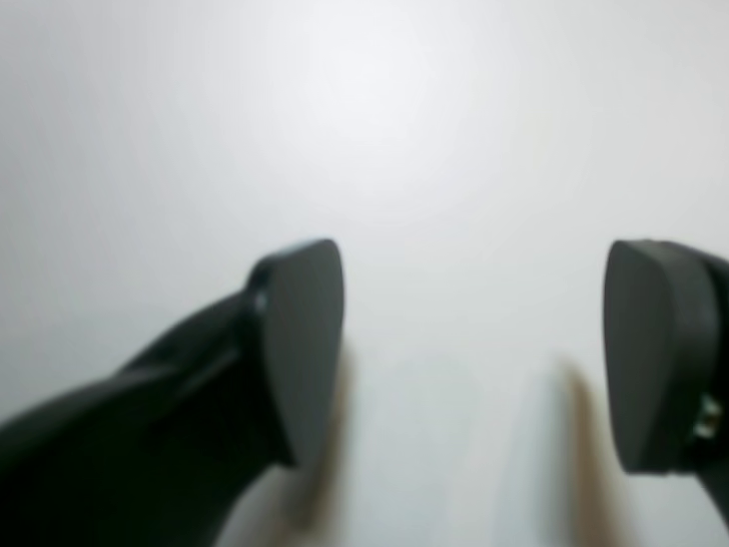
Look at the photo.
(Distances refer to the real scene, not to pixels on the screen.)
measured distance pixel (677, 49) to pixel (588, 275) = 3 inches.
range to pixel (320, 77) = 6 inches.
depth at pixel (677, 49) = 6 inches.
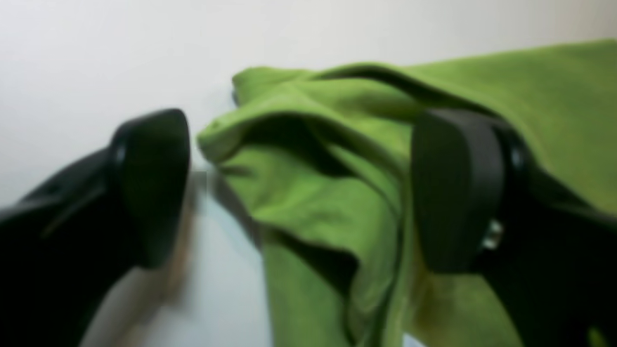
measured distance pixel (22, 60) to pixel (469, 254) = 5 inches.
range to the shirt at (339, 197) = 4 inches.
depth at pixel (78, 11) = 5 inches.
